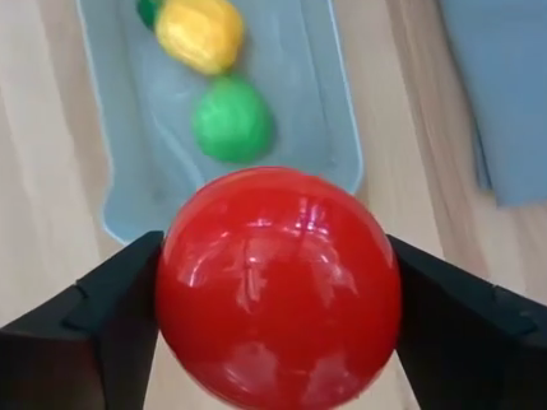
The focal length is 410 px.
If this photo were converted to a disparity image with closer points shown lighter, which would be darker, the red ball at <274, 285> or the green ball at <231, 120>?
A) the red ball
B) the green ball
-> B
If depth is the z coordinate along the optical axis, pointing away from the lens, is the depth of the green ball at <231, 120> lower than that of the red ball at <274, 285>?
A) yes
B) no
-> B
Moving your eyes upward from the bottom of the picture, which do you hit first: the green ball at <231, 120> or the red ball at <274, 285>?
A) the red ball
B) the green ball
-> A
